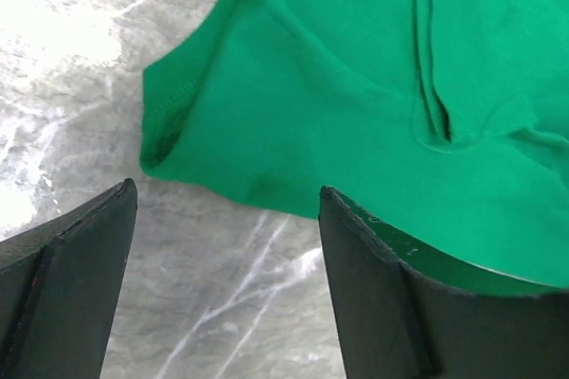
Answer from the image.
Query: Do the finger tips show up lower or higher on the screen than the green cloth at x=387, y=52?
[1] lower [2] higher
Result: [1] lower
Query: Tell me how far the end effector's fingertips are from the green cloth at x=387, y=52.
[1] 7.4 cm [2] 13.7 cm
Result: [2] 13.7 cm
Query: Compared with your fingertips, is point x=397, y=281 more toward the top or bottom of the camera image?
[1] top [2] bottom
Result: [2] bottom
